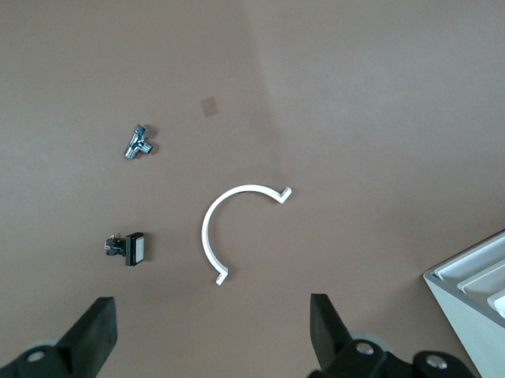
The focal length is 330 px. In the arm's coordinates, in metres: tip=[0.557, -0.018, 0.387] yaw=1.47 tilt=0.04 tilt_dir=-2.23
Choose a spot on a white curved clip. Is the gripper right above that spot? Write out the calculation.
White curved clip: at (279, 197)
Spot straight below the gripper: (237, 198)
Gap right in the picture ≈ 0.069 m
Gap up in the picture ≈ 0.003 m
Picture right, in the arm's axes = (cos(yaw), sin(yaw)) = (cos(1.47), sin(1.47)) = (0.101, 0.995)
Picture up, in the arm's axes = (-sin(yaw), cos(yaw)) = (-0.995, 0.101)
Move = gap right * picture right + gap up * picture up = 0.069 * (0.101, 0.995) + 0.003 * (-0.995, 0.101) = (0.004, 0.069) m
New position = tip + move = (0.557, -0.018) + (0.004, 0.069) = (0.561, 0.051) m
Distance to move = sqrt(0.004^2 + 0.069^2) = 0.069 m
Lined up (within 0.02 m)? 0.069 >= 0.02, so no
